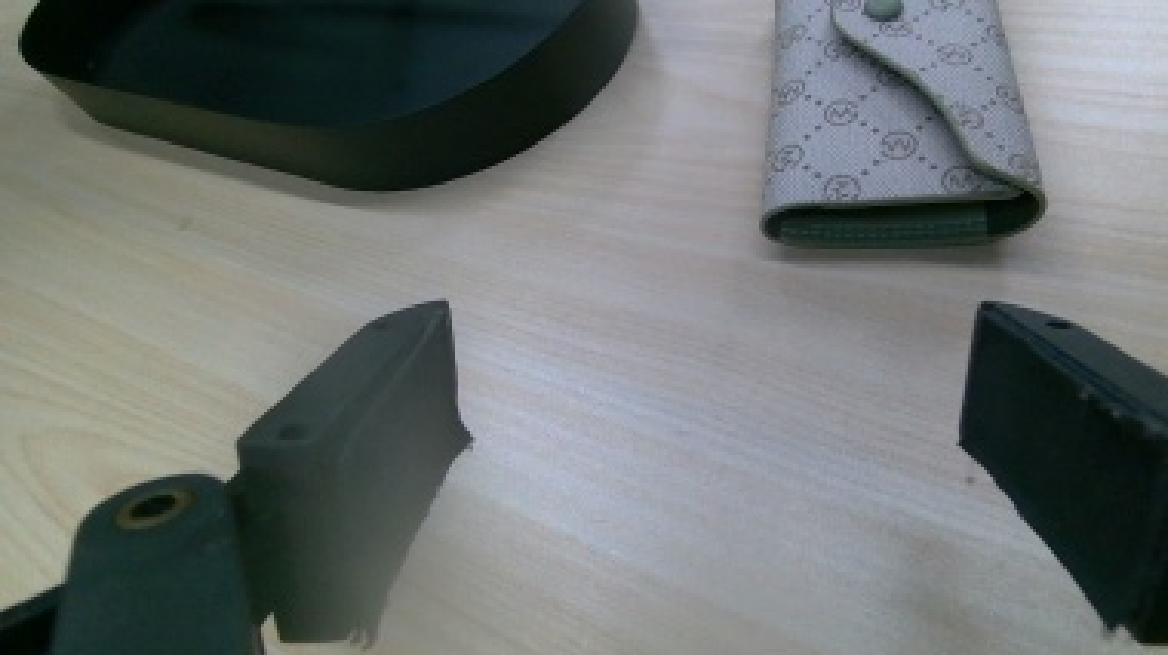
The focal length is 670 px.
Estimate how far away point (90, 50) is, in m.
0.326
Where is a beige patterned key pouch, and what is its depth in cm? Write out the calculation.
Position in the image: (902, 155)
Edges: (771, 132), (1012, 72)
Span in pixels = sqrt((1012 - 771)^2 + (132 - 72)^2) = 248 px
True span: about 6.1 cm
Depth = focal length * true span / span in pixels = 670 * 6.1 / 248 = 16.5 cm
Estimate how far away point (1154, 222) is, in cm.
16.1
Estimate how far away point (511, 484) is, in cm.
15.8
